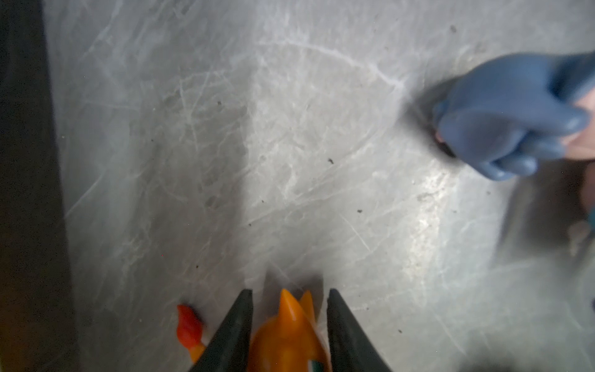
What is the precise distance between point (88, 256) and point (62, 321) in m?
0.06

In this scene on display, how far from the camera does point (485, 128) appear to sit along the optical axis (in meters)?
0.06

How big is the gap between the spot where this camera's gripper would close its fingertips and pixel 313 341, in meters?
0.02

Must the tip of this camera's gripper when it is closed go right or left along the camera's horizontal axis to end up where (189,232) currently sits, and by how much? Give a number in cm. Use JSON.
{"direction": "left", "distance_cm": 5.7}

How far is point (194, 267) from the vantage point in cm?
12.0

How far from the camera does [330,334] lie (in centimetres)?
8.8

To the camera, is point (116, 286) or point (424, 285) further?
point (116, 286)

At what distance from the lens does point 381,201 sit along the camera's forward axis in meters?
0.09

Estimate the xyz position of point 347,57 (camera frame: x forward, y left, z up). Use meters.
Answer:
(0.085, -0.023, 0.048)

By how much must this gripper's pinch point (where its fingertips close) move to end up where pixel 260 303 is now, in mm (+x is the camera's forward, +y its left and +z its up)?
(20, 17, -12)

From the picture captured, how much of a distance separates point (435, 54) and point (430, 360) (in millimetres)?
131

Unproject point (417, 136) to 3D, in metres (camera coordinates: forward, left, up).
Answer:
(0.086, -0.052, 0.018)

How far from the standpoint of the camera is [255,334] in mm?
86

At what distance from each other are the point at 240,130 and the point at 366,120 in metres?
0.06

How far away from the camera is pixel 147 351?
0.460 ft

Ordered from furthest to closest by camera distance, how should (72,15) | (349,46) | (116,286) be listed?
(116,286) → (72,15) → (349,46)

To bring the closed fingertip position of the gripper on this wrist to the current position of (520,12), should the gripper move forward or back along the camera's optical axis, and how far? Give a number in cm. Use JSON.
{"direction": "back", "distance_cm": 2.3}

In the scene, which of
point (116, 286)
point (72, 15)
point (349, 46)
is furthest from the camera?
point (116, 286)

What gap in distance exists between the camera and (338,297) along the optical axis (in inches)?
3.41

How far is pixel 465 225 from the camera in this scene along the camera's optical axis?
88 millimetres

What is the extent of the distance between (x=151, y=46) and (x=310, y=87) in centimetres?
8.0

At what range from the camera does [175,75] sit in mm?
101

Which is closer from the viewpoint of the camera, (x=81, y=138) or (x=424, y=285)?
(x=424, y=285)

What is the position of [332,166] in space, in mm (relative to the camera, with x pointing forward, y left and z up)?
(94, -19, 7)

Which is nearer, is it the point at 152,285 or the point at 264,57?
the point at 264,57

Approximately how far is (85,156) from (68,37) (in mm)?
58

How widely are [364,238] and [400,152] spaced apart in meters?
0.04
